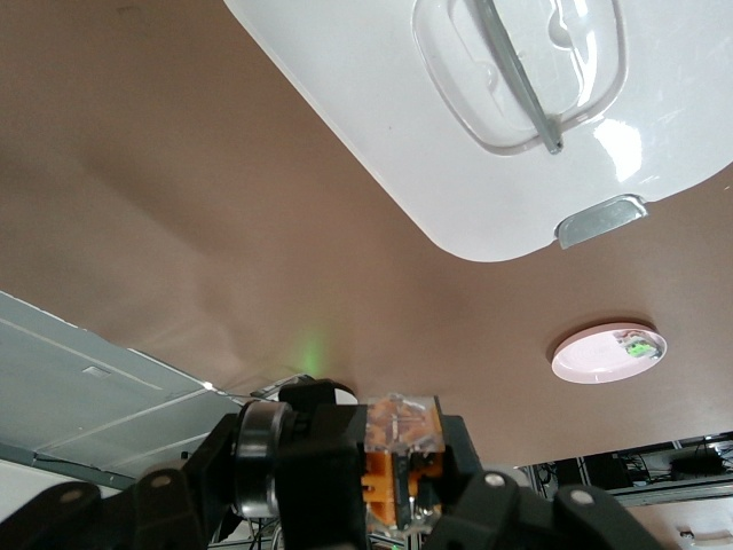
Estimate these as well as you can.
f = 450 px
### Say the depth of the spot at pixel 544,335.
Depth: 28.9 inches.

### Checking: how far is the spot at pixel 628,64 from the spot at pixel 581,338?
My estimate is 21.8 inches.

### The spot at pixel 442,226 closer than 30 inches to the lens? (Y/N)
Y.

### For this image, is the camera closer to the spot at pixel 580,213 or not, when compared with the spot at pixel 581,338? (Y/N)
Y.

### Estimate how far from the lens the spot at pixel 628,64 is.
It's about 9.7 inches away.

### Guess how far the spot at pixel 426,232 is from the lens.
13.7 inches or so.

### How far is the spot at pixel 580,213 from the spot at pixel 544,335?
The distance is about 17.8 inches.

